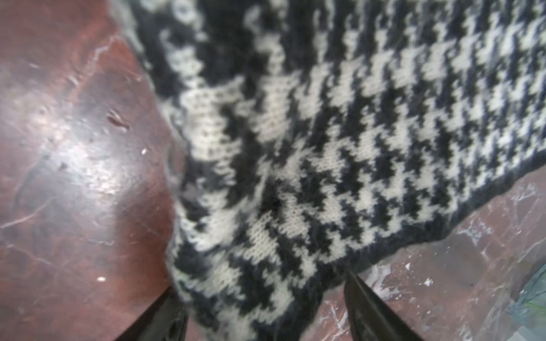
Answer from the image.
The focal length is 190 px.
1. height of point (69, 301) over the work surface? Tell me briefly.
It's 0.0 inches up.
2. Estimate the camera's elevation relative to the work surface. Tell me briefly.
The camera is at 3.3 inches.
